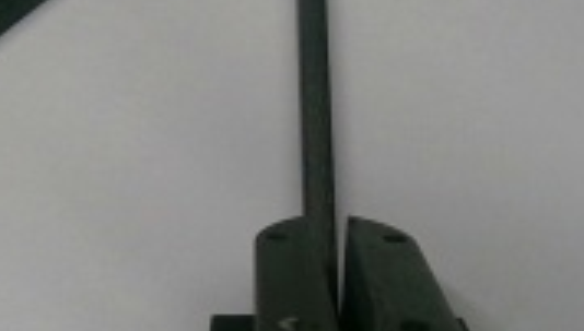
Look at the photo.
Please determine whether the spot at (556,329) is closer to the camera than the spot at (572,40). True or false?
true

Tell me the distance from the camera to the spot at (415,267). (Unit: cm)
8.8

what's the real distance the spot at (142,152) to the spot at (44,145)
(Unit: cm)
2.0

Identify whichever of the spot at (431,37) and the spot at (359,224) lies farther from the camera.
spot at (431,37)

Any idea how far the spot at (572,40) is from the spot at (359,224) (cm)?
6.5

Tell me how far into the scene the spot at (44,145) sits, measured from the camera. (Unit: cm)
13.6

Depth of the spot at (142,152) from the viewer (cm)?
13.4

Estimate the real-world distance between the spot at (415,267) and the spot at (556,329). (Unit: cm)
3.9

